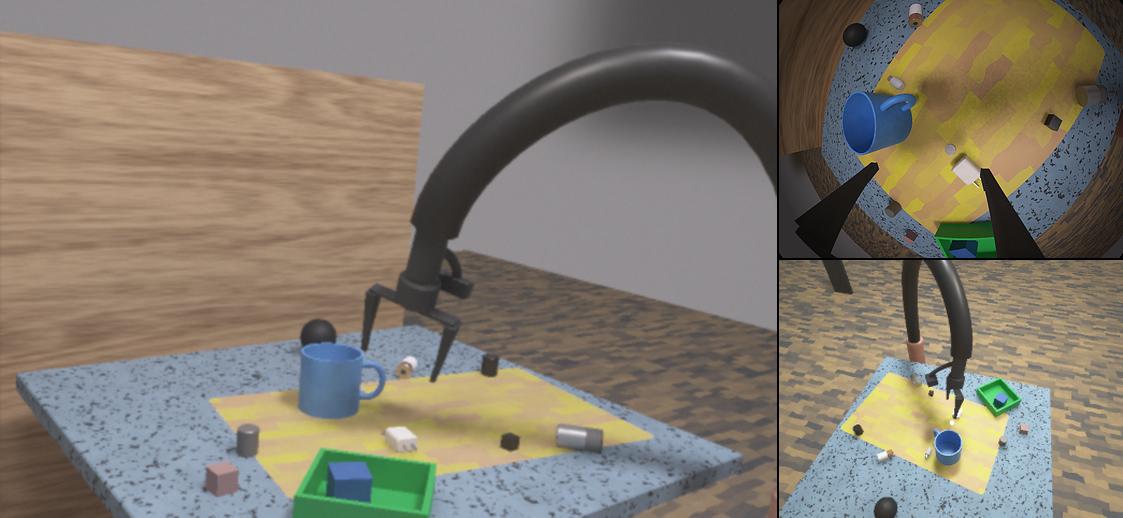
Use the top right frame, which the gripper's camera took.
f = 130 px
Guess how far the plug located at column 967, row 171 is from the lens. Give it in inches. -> 7.3 in.
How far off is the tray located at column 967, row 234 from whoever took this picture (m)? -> 0.187 m.
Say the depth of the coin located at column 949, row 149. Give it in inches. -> 8.2 in.
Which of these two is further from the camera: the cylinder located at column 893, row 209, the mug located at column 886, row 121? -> The cylinder.
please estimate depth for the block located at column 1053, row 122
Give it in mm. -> 148 mm.
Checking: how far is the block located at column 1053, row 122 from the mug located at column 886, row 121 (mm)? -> 230 mm.
